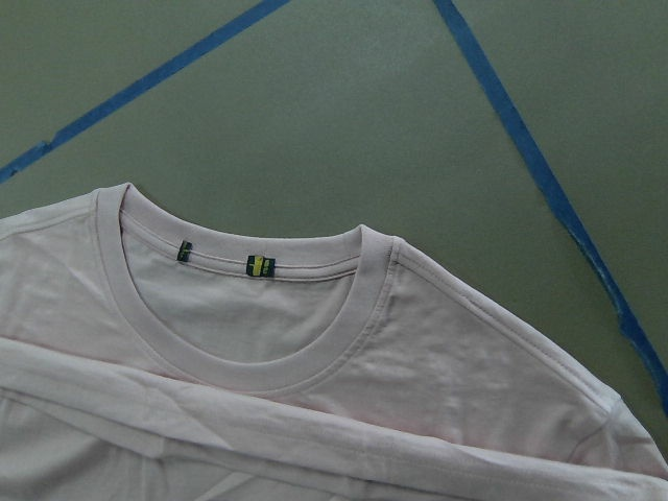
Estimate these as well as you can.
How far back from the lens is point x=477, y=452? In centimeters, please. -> Around 25.2 centimeters
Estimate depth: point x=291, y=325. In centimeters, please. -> Around 27.9 centimeters
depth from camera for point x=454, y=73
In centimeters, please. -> Around 27.1 centimeters
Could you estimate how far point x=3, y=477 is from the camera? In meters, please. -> Around 0.309 meters
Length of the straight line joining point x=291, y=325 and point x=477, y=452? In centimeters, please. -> Around 12.1 centimeters
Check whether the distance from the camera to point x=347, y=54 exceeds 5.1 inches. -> Yes
